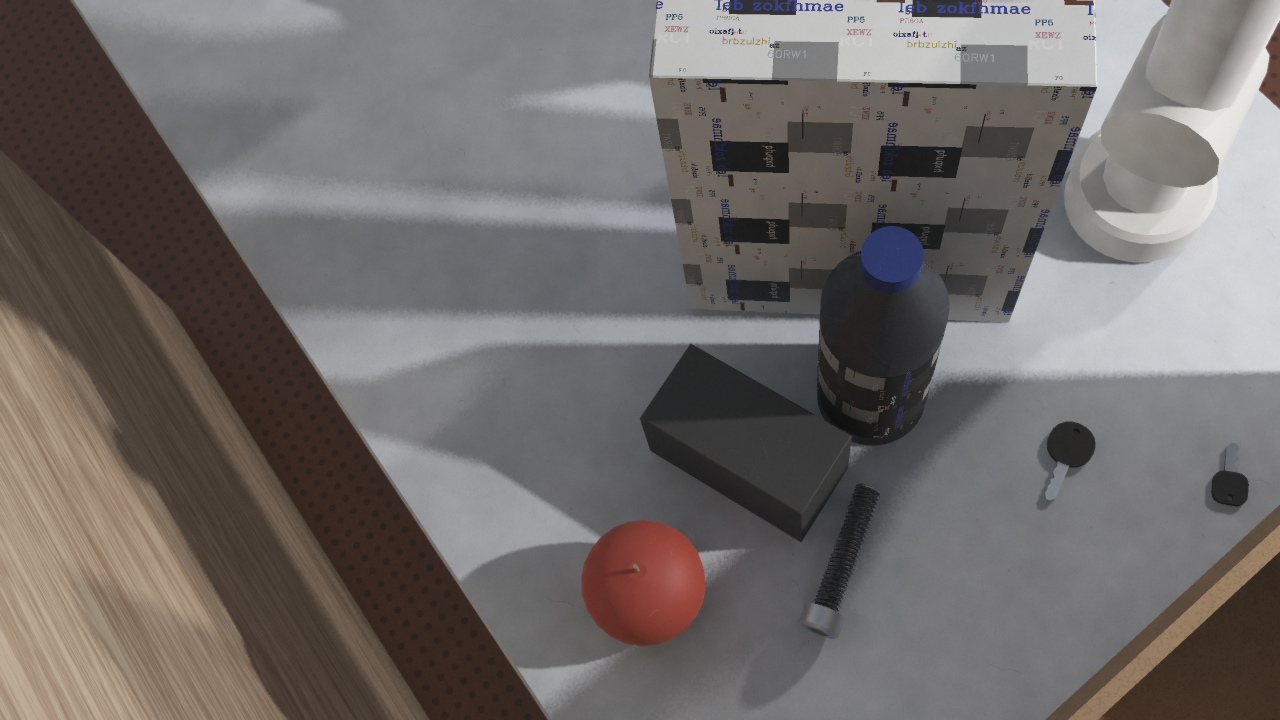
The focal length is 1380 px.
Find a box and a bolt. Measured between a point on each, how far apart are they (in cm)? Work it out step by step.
Box: at (866, 139), depth ≈ 67.2 cm
Bolt: at (840, 566), depth ≈ 80.4 cm
Gap across the image ≈ 22.7 cm
Depth gap = 80.4 - 67.2 = 13.2 cm
Total distance = √(gap across the image² + depth gap²) = √(22.7² + 13.2²) = 26.3 cm
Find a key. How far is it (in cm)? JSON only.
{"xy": [1230, 481], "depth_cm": 81.3}
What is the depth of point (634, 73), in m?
0.96
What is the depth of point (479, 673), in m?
1.47
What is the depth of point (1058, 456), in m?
0.83
